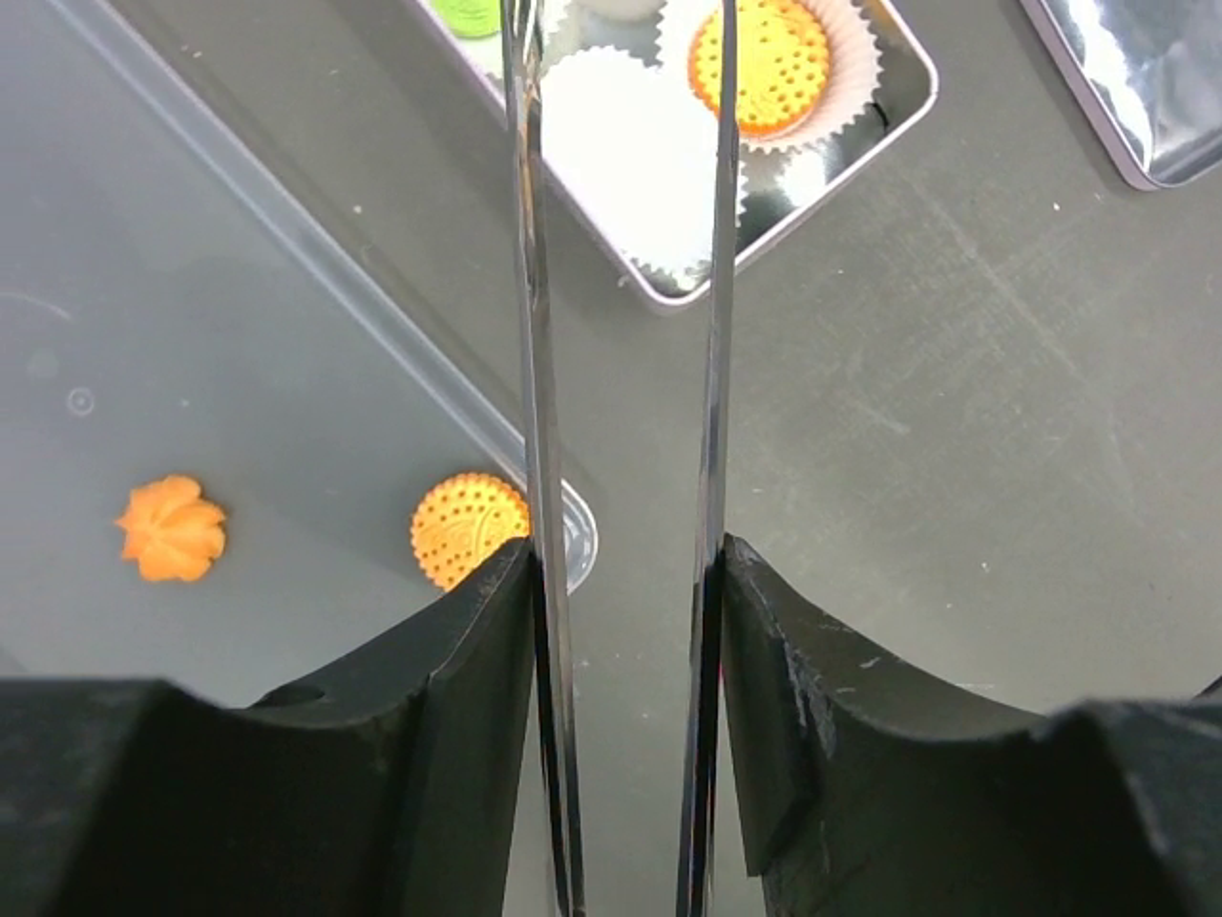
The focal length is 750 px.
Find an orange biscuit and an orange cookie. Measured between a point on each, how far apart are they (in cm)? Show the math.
Orange biscuit: pixel (176, 535), depth: about 28.9 cm
Orange cookie: pixel (468, 514), depth: about 28.9 cm
Offset in the image plane: about 11.5 cm
Depth offset = 28.9 - 28.9 = 0.0 cm
Distance = sqrt(offset in the image plane^2 + depth offset^2) = sqrt(11.5^2 + 0.0^2) = 11.5 cm
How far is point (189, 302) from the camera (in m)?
0.29
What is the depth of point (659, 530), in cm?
30.1
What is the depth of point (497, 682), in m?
0.10
